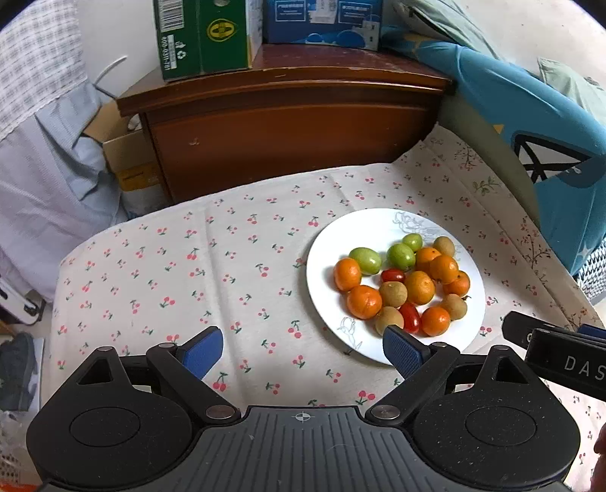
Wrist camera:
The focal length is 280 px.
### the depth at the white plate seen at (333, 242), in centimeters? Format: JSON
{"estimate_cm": 32}

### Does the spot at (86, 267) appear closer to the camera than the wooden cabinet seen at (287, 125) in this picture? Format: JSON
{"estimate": true}

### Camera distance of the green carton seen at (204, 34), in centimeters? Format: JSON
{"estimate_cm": 24}

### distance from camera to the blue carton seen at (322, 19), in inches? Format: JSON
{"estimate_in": 16}

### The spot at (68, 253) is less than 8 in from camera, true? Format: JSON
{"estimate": false}

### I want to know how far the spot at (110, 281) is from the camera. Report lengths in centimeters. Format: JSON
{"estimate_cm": 29}

